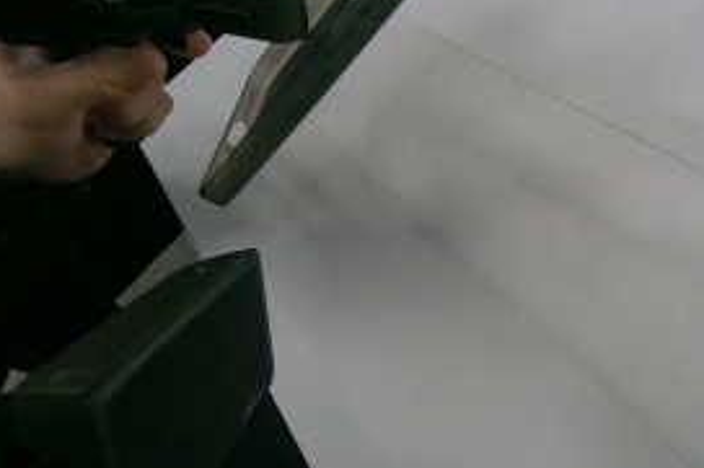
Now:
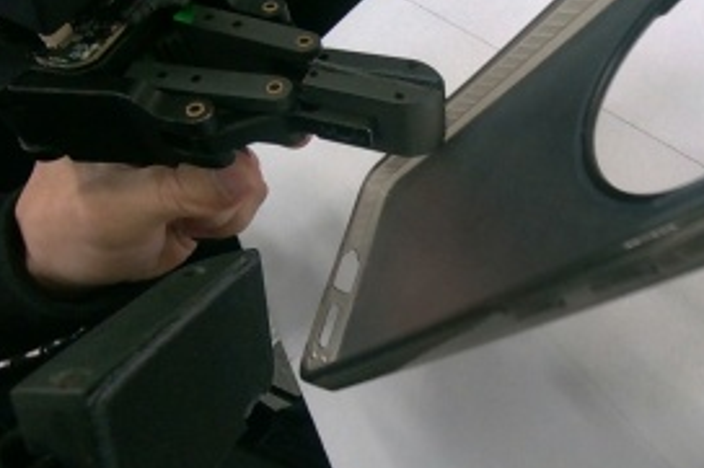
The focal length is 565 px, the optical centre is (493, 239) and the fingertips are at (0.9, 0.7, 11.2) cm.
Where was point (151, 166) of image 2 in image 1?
[72, 60]
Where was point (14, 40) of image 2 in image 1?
out of view
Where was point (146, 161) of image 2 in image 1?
[68, 53]
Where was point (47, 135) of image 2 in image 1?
out of view
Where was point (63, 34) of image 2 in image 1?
out of view
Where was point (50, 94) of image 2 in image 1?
out of view
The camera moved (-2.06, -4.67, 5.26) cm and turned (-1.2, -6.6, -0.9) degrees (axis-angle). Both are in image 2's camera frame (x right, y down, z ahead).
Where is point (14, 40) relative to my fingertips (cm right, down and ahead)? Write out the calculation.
In image 1: out of view, so can't triangulate
Depth ≈ 16.2 cm
Right of the camera ≈ -13.9 cm
Down from the camera ≈ -5.8 cm
From the fingertips = (right, down, depth) - fingertips = (-13.9, -5.8, 16.2) - (0.9, 0.7, 11.2) = (-14.8, -6.5, 5.0) cm
If I closed now, would that point be between the fingertips? no
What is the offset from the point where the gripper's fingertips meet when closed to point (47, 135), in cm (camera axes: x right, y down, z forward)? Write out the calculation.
In image 1: out of view, so can't triangulate
Depth ≈ 16.7 cm
Right of the camera = (x - centre x) × depth / focal length = (47 - 493) × 16.7 / 565 = -13.2 cm
Down from the camera = (y - centre y) × depth / focal length = (135 - 239) × 16.7 / 565 = -3.1 cm
From the fingertips = (right, down, depth) - fingertips = (-13.2, -3.1, 16.7) - (0.9, 0.7, 11.2) = (-14.1, -3.8, 5.5) cm
If I closed now, would that point be between the fingertips? no
